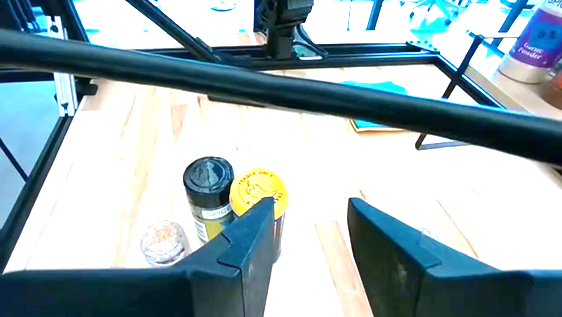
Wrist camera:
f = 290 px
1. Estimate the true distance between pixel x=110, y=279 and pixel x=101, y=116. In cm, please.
50.1 centimetres
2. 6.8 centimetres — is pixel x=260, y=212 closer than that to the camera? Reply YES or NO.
NO
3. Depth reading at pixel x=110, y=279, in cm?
3.5 centimetres
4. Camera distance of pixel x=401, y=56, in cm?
64.6 centimetres
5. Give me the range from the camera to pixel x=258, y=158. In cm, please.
41.3 centimetres
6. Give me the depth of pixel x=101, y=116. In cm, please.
45.3 centimetres
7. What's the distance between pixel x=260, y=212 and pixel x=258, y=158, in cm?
32.4 centimetres
